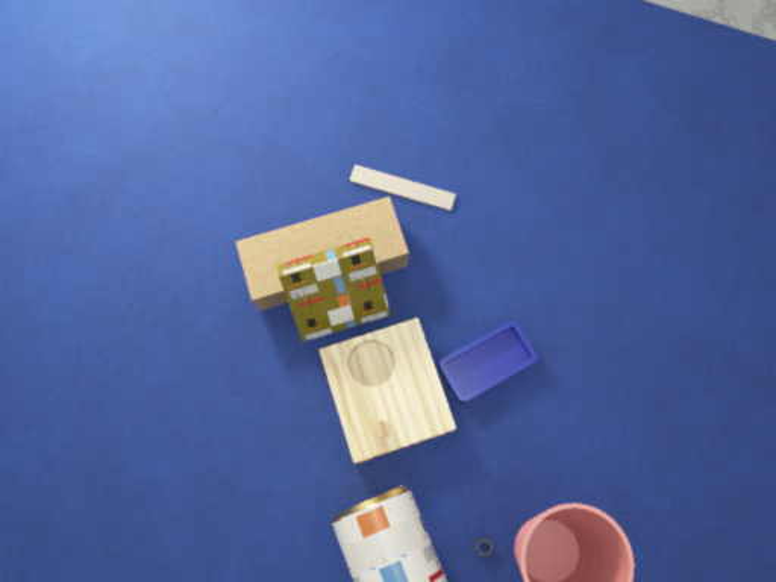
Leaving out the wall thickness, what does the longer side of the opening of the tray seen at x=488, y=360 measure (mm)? 68 mm
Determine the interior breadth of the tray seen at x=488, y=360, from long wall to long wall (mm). 32 mm
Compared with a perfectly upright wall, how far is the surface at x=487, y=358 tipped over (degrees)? 90 degrees
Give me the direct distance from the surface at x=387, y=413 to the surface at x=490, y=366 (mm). 100 mm
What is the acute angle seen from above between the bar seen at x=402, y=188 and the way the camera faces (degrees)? 71 degrees
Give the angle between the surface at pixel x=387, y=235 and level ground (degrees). 0 degrees
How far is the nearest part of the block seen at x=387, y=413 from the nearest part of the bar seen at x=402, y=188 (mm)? 110 mm
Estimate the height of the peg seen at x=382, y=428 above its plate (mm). 10 mm
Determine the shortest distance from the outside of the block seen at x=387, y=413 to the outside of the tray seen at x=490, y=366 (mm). 5 mm
